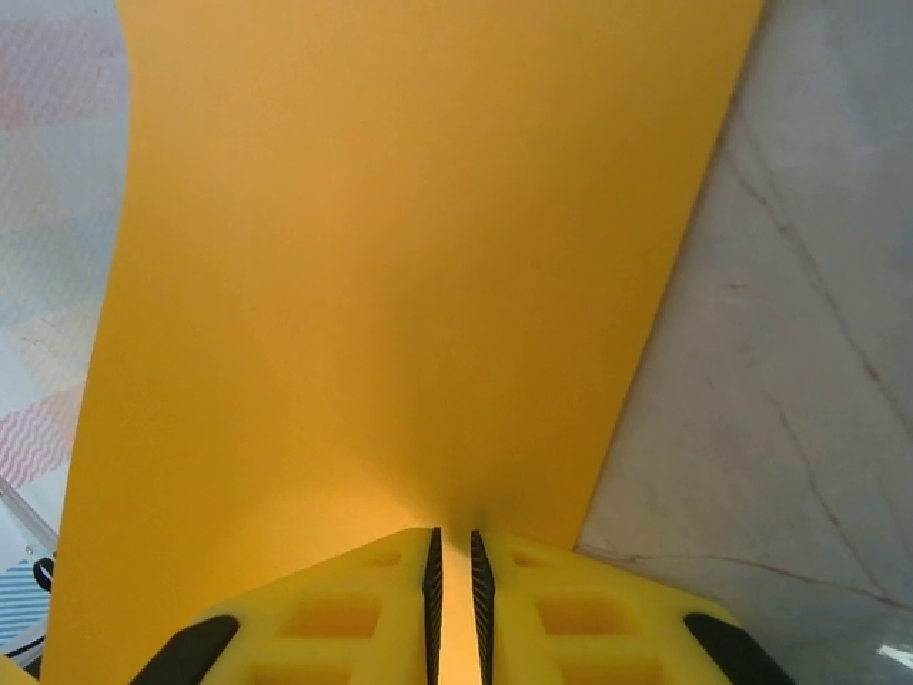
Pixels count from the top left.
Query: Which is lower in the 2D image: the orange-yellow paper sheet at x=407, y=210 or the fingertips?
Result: the fingertips
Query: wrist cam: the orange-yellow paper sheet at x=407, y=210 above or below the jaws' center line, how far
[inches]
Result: up by 2.2
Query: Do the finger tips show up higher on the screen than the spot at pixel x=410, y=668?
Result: yes
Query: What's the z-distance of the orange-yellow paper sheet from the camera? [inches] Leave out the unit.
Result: 2.8
